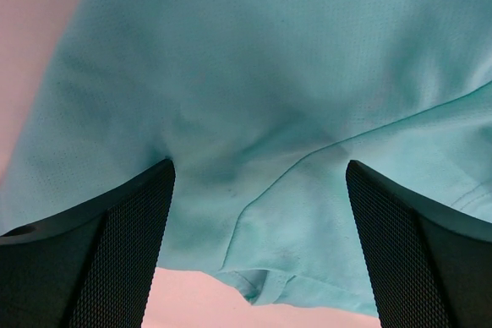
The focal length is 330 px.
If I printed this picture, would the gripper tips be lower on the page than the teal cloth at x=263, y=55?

Yes.

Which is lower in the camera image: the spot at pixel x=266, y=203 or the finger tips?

In the camera image, the spot at pixel x=266, y=203 appears lower than the finger tips.

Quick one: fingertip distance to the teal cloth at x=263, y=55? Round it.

2 inches in a straight line.

